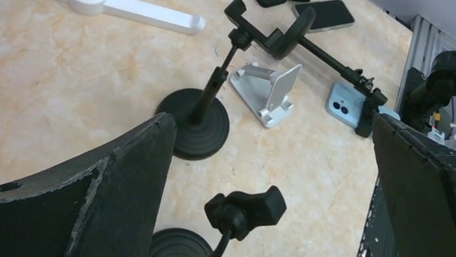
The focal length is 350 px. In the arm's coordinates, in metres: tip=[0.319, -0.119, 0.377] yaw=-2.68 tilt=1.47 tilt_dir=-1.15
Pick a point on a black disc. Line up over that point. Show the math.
Black disc: at (200, 138)
Where the gripper would land: (177, 246)
Gap right in the picture ≈ 0.013 m
Gap up in the picture ≈ 0.144 m
Picture right, in the arm's axes = (cos(yaw), sin(yaw)) = (cos(-2.68), sin(-2.68)) = (-0.895, -0.445)
Picture up, in the arm's axes = (-sin(yaw), cos(yaw)) = (0.445, -0.895)
Move = gap right × picture right + gap up × picture up = 0.013 × (-0.895, -0.445) + 0.144 × (0.445, -0.895) = (0.052, -0.135) m
Goal = tip + move = (0.319, -0.119) + (0.052, -0.135) = (0.371, -0.254) m
Distance to move = √(0.052² + (-0.135)²) = 0.145 m
Lined up before moving (within 0.02 m)? 0.145 ≥ 0.02, so no
